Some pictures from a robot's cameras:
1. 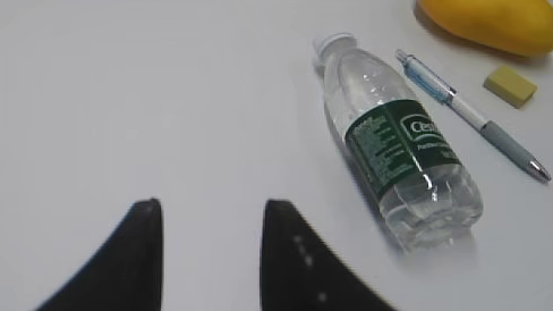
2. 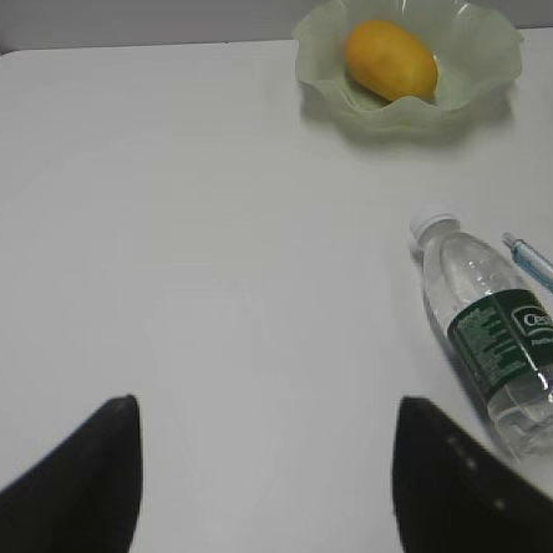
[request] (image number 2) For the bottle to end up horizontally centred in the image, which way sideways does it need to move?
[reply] left
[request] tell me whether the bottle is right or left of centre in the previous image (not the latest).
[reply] right
